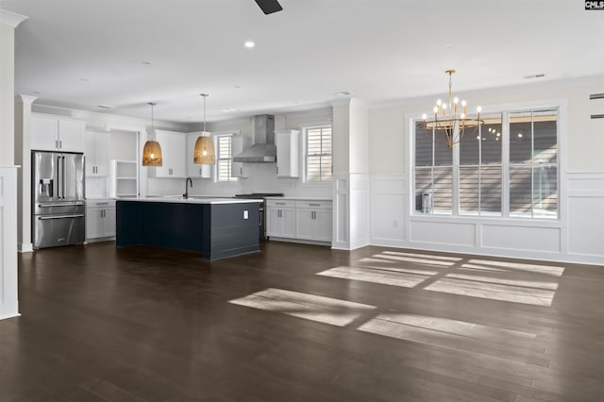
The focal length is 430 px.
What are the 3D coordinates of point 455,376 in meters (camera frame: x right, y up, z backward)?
(0.91, -1.04, -2.56)

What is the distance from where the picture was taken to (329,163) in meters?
8.73

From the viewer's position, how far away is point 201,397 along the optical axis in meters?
2.29

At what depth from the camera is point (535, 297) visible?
14.4 ft

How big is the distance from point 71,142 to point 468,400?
8163 millimetres

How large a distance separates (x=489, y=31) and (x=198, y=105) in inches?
216

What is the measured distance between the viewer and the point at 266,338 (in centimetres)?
320

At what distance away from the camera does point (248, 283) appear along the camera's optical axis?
5.00 meters

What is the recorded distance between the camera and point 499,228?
6.89 meters

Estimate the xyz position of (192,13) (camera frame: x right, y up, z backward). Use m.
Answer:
(-0.97, 1.66, -3.82)

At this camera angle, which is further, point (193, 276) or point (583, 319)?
point (193, 276)

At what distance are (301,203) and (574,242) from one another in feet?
15.1

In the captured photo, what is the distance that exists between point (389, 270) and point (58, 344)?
13.1 ft

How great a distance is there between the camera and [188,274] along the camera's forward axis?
5.53 meters

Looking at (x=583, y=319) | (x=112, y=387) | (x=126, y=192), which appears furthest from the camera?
(x=126, y=192)

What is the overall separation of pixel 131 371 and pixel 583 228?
20.8 feet

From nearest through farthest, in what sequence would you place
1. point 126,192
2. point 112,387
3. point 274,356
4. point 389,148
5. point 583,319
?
1. point 112,387
2. point 274,356
3. point 583,319
4. point 389,148
5. point 126,192

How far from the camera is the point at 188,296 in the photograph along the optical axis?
441 centimetres

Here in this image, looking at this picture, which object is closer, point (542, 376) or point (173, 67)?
point (542, 376)

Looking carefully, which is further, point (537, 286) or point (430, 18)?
point (537, 286)

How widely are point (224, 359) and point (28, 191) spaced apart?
640 cm

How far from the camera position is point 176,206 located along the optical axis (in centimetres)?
737

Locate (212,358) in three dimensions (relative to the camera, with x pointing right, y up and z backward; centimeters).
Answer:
(-58, -103, -282)
